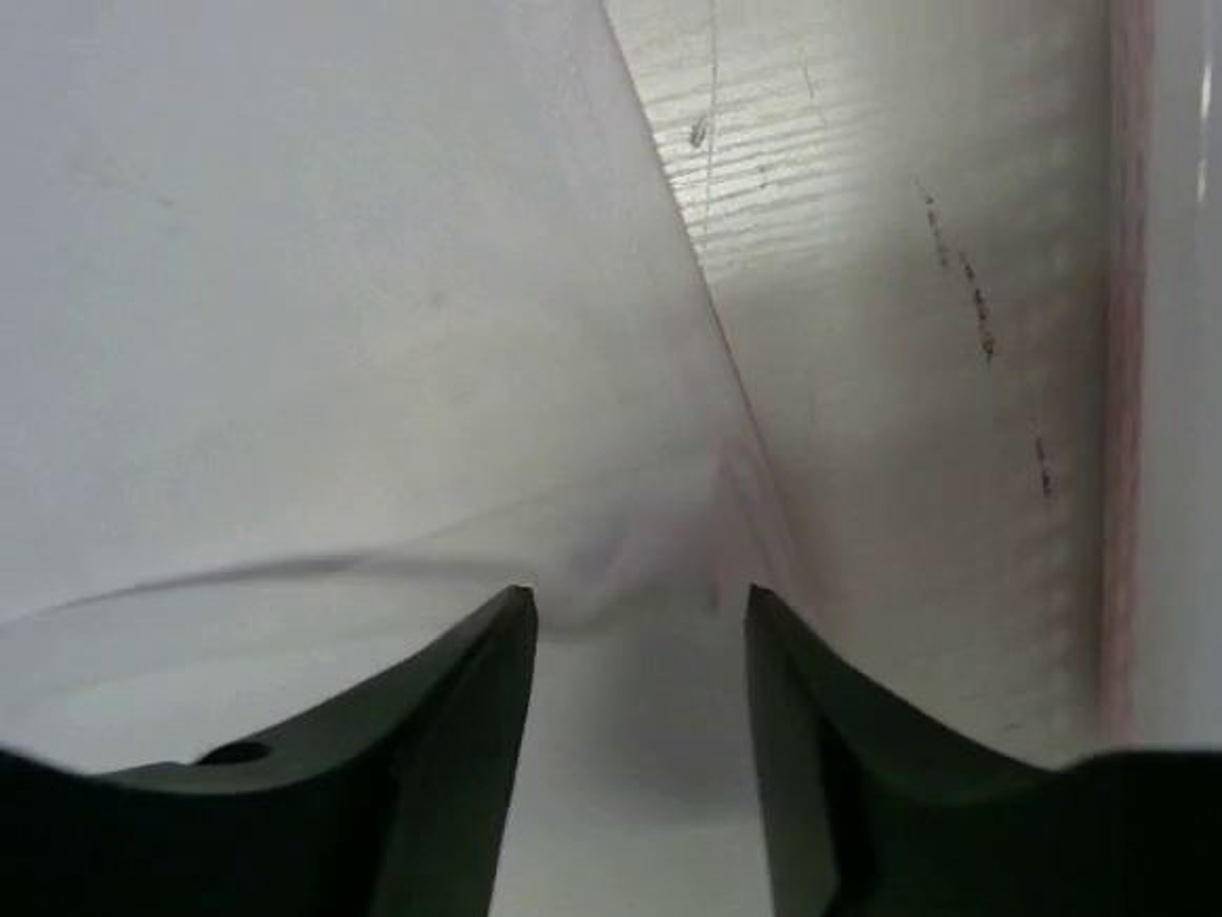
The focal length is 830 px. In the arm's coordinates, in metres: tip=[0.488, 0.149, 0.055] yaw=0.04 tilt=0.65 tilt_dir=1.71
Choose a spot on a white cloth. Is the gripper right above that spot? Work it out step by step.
White cloth: at (316, 274)
Spot straight below the gripper: (659, 550)
Gap right in the image ≈ -0.074 m
Gap up in the image ≈ 0.060 m
Image right, in the arm's axes = (cos(yaw), sin(yaw)) = (cos(0.04), sin(0.04)) = (0.999, 0.040)
Image up, in the arm's axes = (-sin(yaw), cos(yaw)) = (-0.040, 0.999)
Move = gap right × image right + gap up × image up = -0.074 × (0.999, 0.040) + 0.060 × (-0.040, 0.999) = (-0.076, 0.057) m
New position = tip + move = (0.488, 0.149) + (-0.076, 0.057) = (0.412, 0.206) m
Length of the move = √((-0.076)² + 0.057²) = 0.095 m
Lined up (within 0.02 m)? 0.095 ≥ 0.02, so no
